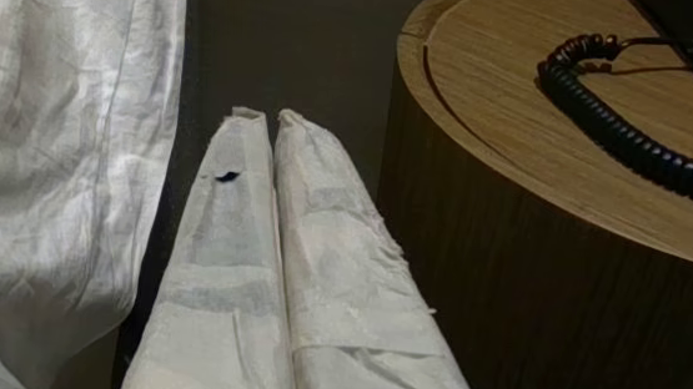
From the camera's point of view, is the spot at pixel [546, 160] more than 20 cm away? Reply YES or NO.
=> YES
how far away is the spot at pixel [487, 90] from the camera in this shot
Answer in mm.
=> Maybe 497 mm.
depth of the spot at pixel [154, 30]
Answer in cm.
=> Roughly 44.0 cm.
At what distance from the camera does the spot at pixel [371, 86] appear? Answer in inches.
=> That's 33.2 in.
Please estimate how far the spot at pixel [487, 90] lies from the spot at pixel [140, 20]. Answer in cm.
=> About 20.4 cm, straight-line.
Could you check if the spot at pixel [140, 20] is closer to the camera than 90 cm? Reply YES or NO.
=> YES
